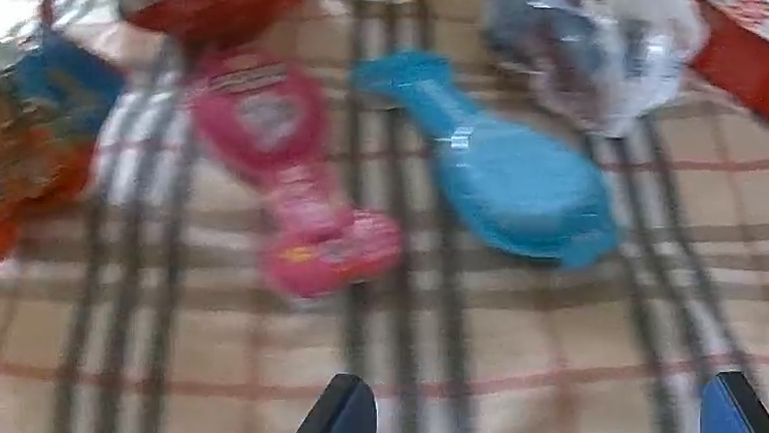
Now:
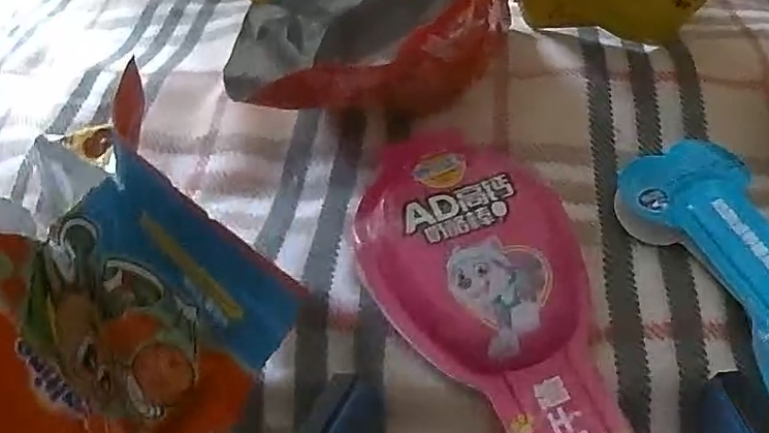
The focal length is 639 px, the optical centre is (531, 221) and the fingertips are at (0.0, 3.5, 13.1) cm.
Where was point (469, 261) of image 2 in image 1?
[251, 102]
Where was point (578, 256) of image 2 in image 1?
[326, 113]
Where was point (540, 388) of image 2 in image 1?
[287, 171]
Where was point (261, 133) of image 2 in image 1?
[137, 57]
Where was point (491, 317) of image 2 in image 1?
[260, 130]
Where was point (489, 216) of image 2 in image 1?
[269, 81]
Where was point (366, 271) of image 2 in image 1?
[191, 118]
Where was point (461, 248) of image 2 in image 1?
[247, 96]
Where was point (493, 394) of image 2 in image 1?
[259, 177]
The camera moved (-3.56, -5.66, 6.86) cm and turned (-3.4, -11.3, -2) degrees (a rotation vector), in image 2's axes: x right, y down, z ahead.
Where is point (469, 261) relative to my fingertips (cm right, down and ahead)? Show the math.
Match in image 1: (251, 102)
Lens distortion: too large to triangulate
Depth by eye ~ 12.2 cm
Right of the camera = (x - centre x) * depth / focal length = (469 - 531) * 12.2 / 639 = -1.2 cm
Down from the camera = (y - centre y) * depth / focal length = (261 - 221) * 12.2 / 639 = 0.8 cm
Offset = (right, down, depth) - fingertips = (-1.2, 0.8, 12.2) - (0.0, 3.5, 13.1) = (-1.2, -2.7, -0.9) cm
Between the fingers? no
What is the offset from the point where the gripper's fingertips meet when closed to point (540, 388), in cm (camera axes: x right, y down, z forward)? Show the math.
Match in image 1: (287, 171)
Lens distortion: small
Corrected for the turn = (287, 171) rotated by (3.4, 11.3, 2) degrees = (424, 130)
Parallax in y = 130 - 388 = -258 px
Pixels from centre = 130 - 221 = -91 px
Depth = (focal length * move down - pixels from centre * move ahead) / parallax = (639 * (-5.66) - (-91) * 6.86) / (-258) = (-3616.74 - (-624.26)) / (-258) = -2992.48 / (-258) = 11.6 cm
Right of the camera = (x - centre x) * depth / focal length = (540 - 531) * 11.6 / 639 = 0.2 cm
Down from the camera = (y - centre y) * depth / focal length = (388 - 221) * 11.6 / 639 = 3.0 cm
Offset = (right, down, depth) - fingertips = (0.2, 3.0, 11.6) - (0.0, 3.5, 13.1) = (0.2, -0.5, -1.5) cm
Between the fingers? yes
